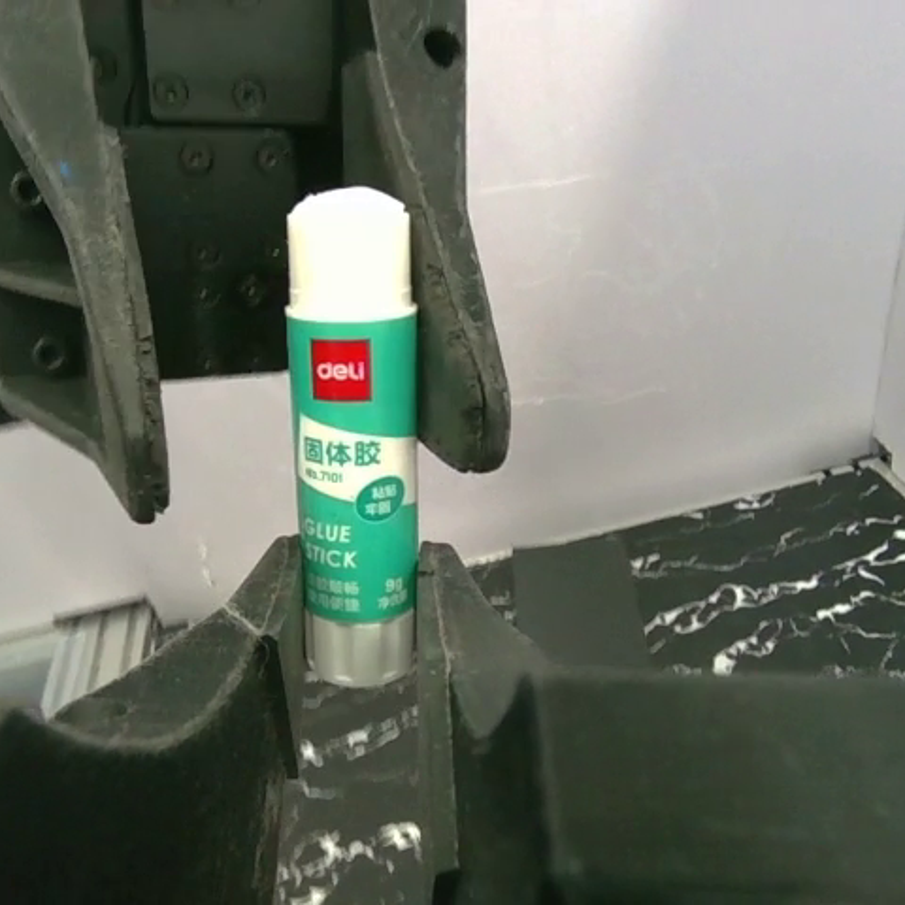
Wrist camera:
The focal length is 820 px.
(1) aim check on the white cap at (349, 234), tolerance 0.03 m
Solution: No.
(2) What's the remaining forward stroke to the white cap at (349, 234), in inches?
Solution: Approximately 0.6 in.
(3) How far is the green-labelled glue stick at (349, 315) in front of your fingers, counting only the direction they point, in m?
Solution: About 0.008 m.
